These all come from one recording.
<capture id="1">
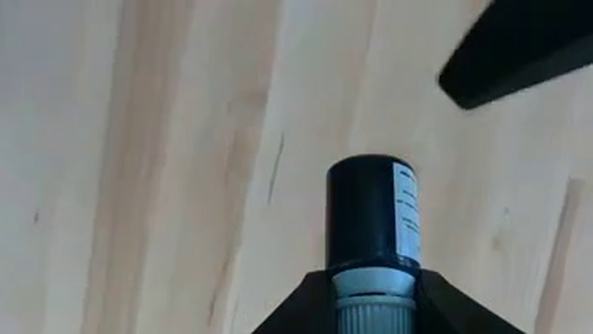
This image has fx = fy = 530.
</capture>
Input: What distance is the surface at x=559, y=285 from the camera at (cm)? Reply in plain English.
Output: The camera is separated from the surface at x=559, y=285 by 29.7 centimeters.
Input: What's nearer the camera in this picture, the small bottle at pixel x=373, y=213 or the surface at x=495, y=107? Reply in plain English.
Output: Comparing how far the small bottle at pixel x=373, y=213 and the surface at x=495, y=107 are from the camera, the nearer is the small bottle at pixel x=373, y=213.
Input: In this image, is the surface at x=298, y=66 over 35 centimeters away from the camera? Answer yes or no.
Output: no
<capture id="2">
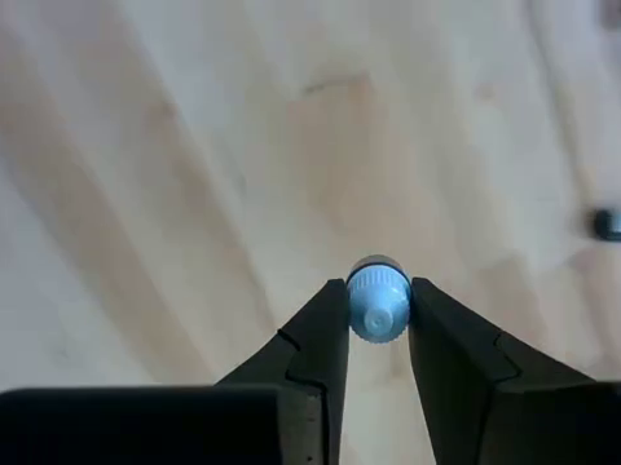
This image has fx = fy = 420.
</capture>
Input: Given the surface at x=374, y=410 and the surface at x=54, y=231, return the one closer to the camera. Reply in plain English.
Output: In the comparison between the surface at x=374, y=410 and the surface at x=54, y=231, the closer to the camera is the surface at x=54, y=231.
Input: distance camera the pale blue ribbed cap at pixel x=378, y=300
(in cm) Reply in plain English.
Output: The scene depth at the pale blue ribbed cap at pixel x=378, y=300 is 9.4 centimeters.
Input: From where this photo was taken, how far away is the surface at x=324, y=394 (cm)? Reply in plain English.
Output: The z-distance from the camera to the surface at x=324, y=394 is 6.4 centimeters.
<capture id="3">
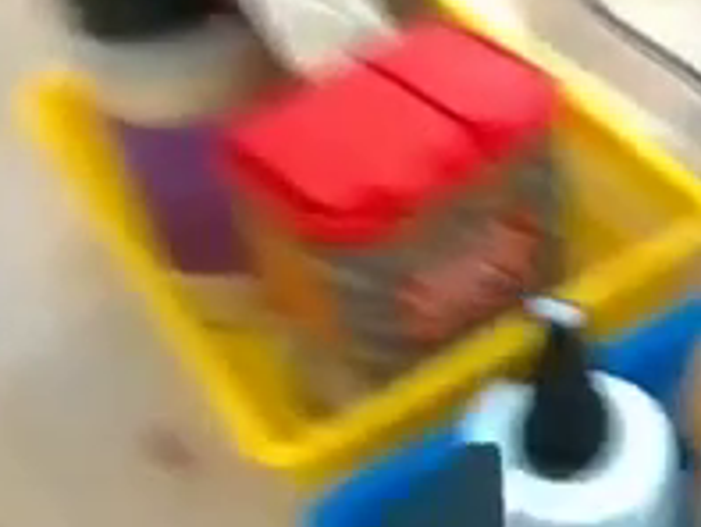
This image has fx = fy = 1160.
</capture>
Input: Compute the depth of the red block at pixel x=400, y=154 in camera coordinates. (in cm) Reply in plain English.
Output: Relative to the camera, the red block at pixel x=400, y=154 sits at a depth of 22.7 centimeters.
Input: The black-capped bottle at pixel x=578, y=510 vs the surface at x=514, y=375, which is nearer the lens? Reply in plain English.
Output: The black-capped bottle at pixel x=578, y=510 and the surface at x=514, y=375 differ in depth, and the closer of them is the black-capped bottle at pixel x=578, y=510.
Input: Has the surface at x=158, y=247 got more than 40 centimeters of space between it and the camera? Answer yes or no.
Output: no
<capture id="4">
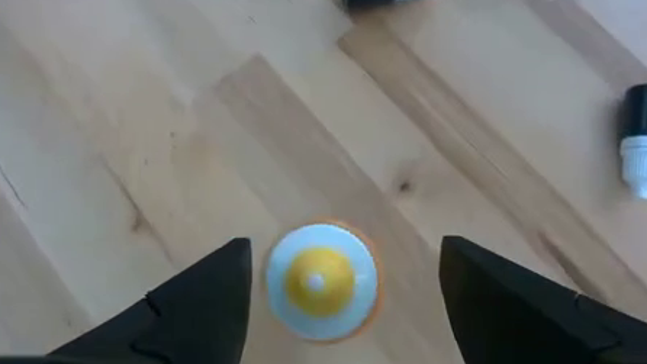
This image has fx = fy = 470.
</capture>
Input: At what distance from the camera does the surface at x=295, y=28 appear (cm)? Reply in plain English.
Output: The surface at x=295, y=28 has a depth from the camera of 22.4 centimeters.
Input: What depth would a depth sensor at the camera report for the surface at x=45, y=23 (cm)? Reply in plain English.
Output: Looking through the camera, the surface at x=45, y=23 is about 22.8 centimeters away.
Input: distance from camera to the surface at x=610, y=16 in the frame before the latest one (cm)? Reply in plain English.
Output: The distance between the lens and the surface at x=610, y=16 in the frame before the latest one is 40.4 centimeters.
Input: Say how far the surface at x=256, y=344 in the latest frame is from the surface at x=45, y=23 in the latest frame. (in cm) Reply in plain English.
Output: In the real scene, the surface at x=256, y=344 in the latest frame and the surface at x=45, y=23 in the latest frame are separated by 18.5 centimeters, point to point.
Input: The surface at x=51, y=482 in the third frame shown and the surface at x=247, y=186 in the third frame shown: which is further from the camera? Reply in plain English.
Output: As for the surface at x=51, y=482 in the third frame shown and the surface at x=247, y=186 in the third frame shown, the farther away is the surface at x=51, y=482 in the third frame shown.
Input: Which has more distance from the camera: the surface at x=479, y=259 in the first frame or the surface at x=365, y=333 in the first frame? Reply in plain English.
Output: In terms of distance to the camera, between the surface at x=365, y=333 in the first frame and the surface at x=479, y=259 in the first frame the larger belongs to the surface at x=479, y=259 in the first frame.
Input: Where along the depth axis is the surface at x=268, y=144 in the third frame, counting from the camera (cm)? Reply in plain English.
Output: The scene depth at the surface at x=268, y=144 in the third frame is 23.6 centimeters.
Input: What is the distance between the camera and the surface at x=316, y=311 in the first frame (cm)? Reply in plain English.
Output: Looking through the camera, the surface at x=316, y=311 in the first frame is about 8.4 centimeters away.
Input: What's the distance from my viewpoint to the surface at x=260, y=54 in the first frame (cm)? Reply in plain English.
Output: Relative to the camera, the surface at x=260, y=54 in the first frame sits at a depth of 27.4 centimeters.
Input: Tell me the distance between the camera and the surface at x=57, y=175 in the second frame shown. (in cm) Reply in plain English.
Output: The estimated depth of the surface at x=57, y=175 in the second frame shown from the camera is 18.9 centimeters.
